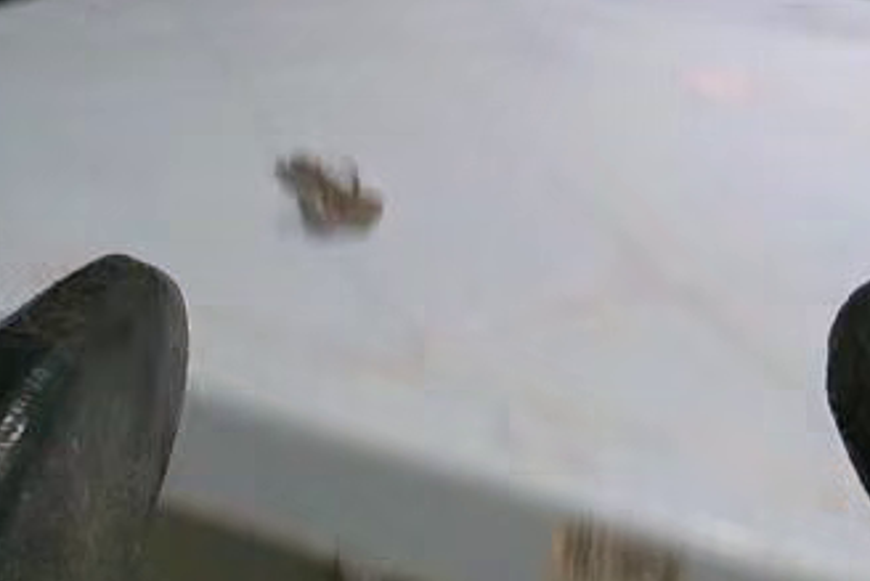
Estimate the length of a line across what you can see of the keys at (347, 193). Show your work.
Physical span ≈ 3.3 cm
Opposite edges: (290, 193), (380, 193)
Span in pixels = 380 - 290 = 90 px
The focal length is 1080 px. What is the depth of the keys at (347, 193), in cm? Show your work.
Distance from the camera = focal length × physical span / span in pixels = 1080 × 3.3 / 90 = 39.6 cm
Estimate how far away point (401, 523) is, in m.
0.275
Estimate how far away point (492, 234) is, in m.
0.384
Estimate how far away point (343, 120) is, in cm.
47.4
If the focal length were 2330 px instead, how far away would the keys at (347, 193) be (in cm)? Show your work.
Distance from the camera = focal length × physical span / span in pixels = 2330 × 3.3 / 90 = 85.4 cm
